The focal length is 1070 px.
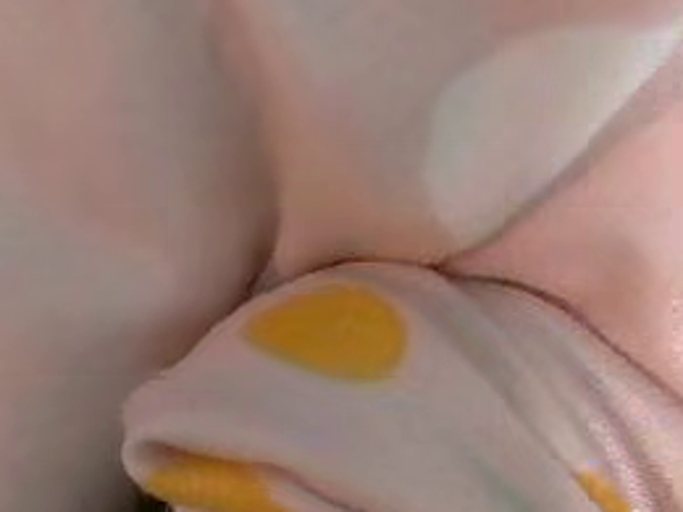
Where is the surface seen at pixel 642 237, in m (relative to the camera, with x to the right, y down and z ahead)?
(0.022, -0.001, 0.082)

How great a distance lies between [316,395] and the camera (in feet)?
0.236

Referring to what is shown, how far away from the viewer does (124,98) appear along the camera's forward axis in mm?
78

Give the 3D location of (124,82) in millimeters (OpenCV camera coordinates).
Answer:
(-16, -13, 78)

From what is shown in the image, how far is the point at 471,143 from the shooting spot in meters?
0.079

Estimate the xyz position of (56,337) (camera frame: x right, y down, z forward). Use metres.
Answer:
(-0.023, 0.006, 0.082)

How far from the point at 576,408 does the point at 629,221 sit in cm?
1.4

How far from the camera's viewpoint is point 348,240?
3.33 inches

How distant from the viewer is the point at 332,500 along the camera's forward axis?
0.221 feet

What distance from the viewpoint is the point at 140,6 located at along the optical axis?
0.076 metres

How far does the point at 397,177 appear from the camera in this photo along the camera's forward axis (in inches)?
3.16

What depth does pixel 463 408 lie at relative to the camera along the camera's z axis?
74 mm

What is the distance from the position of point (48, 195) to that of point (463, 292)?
1.29 inches

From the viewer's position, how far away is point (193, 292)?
8.3cm

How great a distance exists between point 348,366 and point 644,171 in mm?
26
